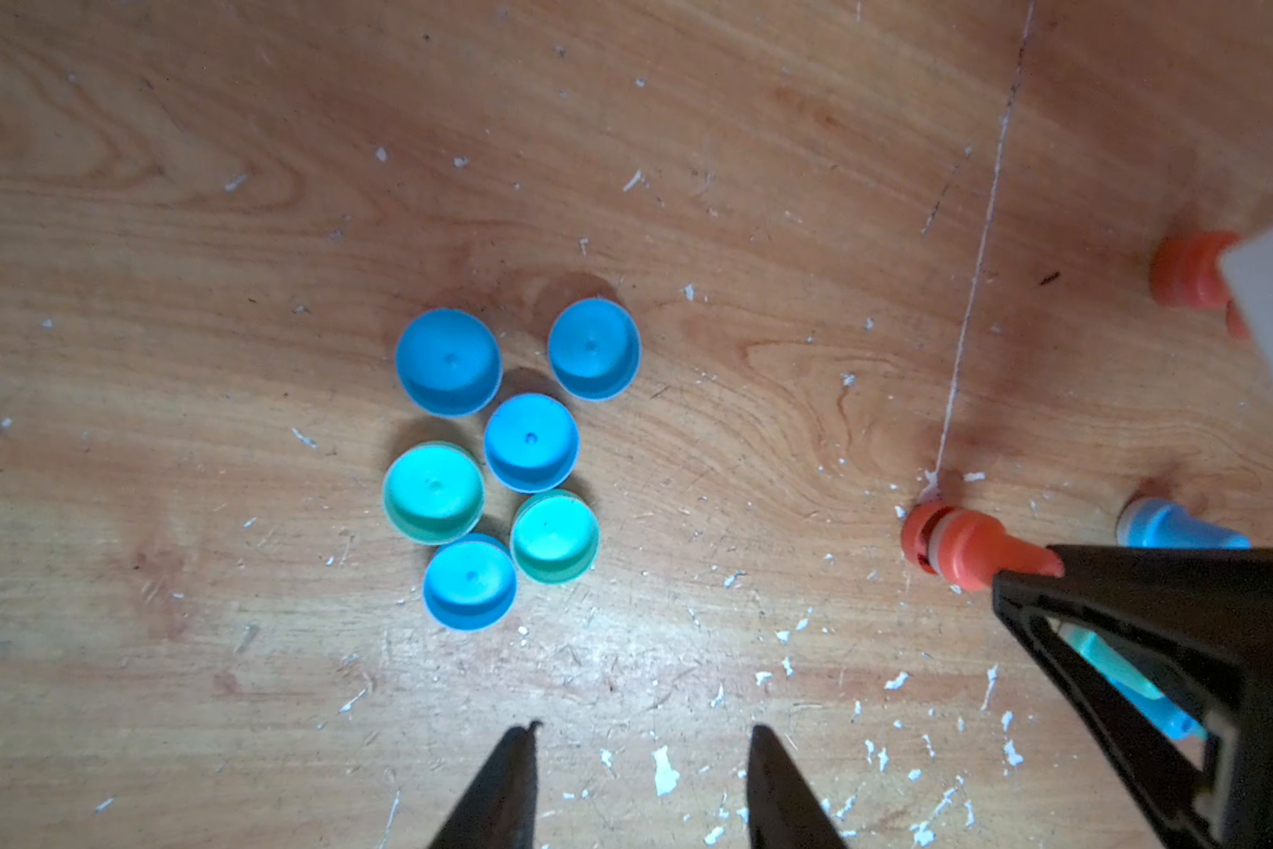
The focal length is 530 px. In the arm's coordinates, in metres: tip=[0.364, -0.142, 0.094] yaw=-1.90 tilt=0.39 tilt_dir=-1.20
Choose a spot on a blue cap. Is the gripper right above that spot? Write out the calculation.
Blue cap: at (447, 347)
Going straight down, the gripper lands at: (566, 580)
Gap right in the picture ≈ -0.029 m
Gap up in the picture ≈ 0.066 m
Picture right, in the arm's axes = (cos(yaw), sin(yaw)) = (cos(-1.90), sin(-1.90)) = (-0.323, -0.946)
Picture up, in the arm's axes = (-sin(yaw), cos(yaw)) = (0.946, -0.323)
Move = gap right × picture right + gap up × picture up = -0.029 × (-0.323, -0.946) + 0.066 × (0.946, -0.323) = (0.072, 0.006) m
Target = tip + move = (0.364, -0.142) + (0.072, 0.006) = (0.436, -0.136) m
Distance to move = √(0.072² + 0.006²) = 0.072 m
Lined up (within 0.02 m)? 0.072 ≥ 0.02, so no
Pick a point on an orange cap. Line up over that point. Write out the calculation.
Orange cap: at (958, 542)
Going straight down, the gripper lands at: (566, 580)
Gap right in the picture ≈ 0.138 m
Gap up in the picture ≈ -0.001 m
Picture right, in the arm's axes = (cos(yaw), sin(yaw)) = (cos(-1.90), sin(-1.90)) = (-0.323, -0.946)
Picture up, in the arm's axes = (-sin(yaw), cos(yaw)) = (0.946, -0.323)
Move = gap right × picture right + gap up × picture up = 0.138 × (-0.323, -0.946) + (-0.001) × (0.946, -0.323) = (-0.046, -0.130) m
Target = tip + move = (0.364, -0.142) + (-0.046, -0.130) = (0.318, -0.272) m
Distance to move = √((-0.046)² + (-0.130)²) = 0.138 m
Lined up already (within 0.02 m)? 0.138 ≥ 0.02, so no
